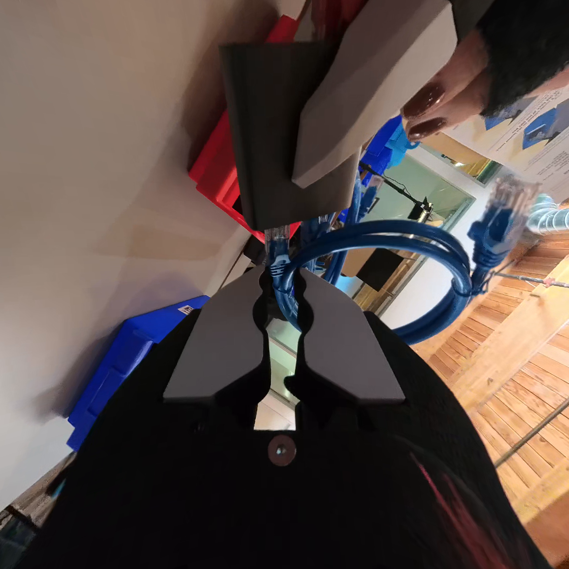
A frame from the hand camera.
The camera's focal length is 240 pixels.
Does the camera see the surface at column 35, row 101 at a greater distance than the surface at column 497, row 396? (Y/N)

N.

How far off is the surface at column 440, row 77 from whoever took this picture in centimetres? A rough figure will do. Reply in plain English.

From the look of it, the surface at column 440, row 77 is 7 centimetres from the camera.

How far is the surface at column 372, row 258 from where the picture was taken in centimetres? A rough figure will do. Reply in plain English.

The distance between the camera and the surface at column 372, row 258 comes out to 177 centimetres.

